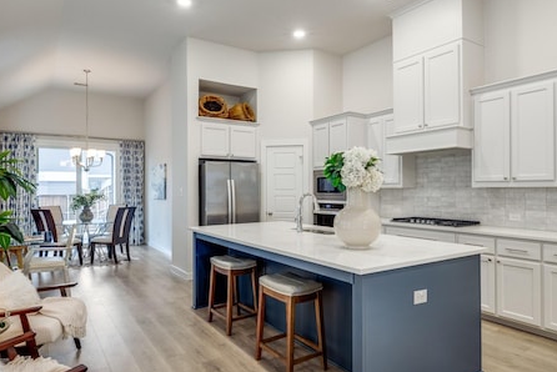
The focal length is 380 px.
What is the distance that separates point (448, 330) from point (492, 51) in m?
3.21

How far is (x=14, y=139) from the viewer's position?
7.70 meters

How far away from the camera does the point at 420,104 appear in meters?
4.28

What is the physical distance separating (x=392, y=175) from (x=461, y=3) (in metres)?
2.05

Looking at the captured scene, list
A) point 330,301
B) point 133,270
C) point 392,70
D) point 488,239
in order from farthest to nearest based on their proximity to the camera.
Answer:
point 133,270, point 392,70, point 488,239, point 330,301

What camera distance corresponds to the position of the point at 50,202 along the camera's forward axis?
27.2ft

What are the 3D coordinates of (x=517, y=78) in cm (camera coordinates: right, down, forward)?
(239, -108, 374)

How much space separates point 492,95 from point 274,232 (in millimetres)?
2581

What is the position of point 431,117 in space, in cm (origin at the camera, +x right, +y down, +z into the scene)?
(170, -75, 416)

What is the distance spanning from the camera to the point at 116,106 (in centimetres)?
880

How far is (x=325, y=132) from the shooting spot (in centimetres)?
556

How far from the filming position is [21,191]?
770 centimetres

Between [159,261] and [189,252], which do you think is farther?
[159,261]

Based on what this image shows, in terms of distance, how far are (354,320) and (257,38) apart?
4.57 metres

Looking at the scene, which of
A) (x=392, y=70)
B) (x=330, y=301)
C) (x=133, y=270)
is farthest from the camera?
(x=133, y=270)

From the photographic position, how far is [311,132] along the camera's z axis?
5841mm

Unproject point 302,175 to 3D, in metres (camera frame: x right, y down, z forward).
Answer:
(0.38, -0.16, 5.83)

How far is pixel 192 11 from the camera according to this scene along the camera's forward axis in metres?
4.69

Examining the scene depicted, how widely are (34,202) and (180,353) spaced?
653 centimetres

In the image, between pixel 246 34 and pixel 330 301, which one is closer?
pixel 330 301

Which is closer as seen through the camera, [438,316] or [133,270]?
[438,316]

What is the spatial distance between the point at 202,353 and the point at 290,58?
15.0 feet

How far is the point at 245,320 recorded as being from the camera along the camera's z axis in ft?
12.3
